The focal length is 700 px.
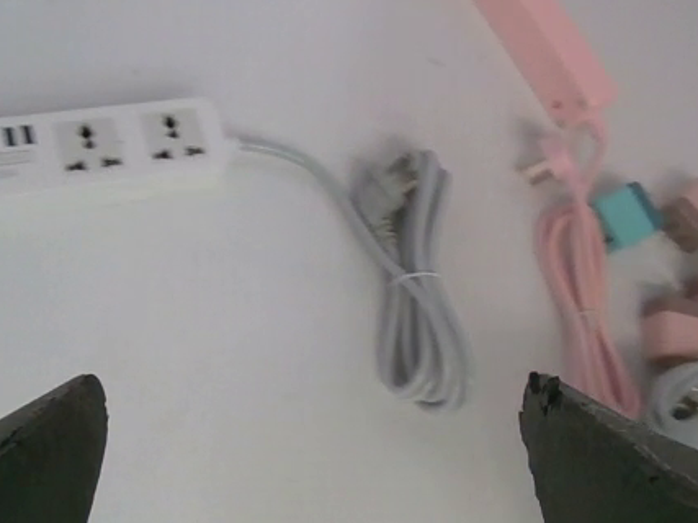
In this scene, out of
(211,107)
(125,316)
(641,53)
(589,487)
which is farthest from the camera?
(641,53)

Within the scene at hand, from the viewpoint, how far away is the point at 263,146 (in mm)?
468

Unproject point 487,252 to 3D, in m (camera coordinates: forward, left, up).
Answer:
(0.500, -0.097, 0.006)

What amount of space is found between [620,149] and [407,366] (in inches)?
11.21

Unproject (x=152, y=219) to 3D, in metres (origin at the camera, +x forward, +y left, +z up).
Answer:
(0.429, 0.121, 0.025)

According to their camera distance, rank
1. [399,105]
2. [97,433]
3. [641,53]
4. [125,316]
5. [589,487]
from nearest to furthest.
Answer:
1. [589,487]
2. [97,433]
3. [125,316]
4. [399,105]
5. [641,53]

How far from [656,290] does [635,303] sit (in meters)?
0.024

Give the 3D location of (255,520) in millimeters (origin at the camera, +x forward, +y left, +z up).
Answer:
(387, 53, -147)

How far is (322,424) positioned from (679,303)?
0.290 m

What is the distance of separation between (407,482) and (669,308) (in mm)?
243

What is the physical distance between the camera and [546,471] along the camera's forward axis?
132 mm

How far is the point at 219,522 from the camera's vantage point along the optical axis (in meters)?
0.381

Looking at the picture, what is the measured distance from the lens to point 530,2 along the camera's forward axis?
549 millimetres

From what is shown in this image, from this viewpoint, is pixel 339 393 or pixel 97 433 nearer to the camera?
pixel 97 433

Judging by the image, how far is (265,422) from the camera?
40.8 cm

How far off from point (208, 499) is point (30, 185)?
20.0 centimetres

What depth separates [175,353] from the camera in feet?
1.330

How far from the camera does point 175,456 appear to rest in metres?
0.385

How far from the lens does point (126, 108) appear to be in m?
0.418

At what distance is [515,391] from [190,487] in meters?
0.222

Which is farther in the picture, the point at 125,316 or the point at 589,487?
the point at 125,316

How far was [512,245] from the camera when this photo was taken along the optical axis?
50.9 cm
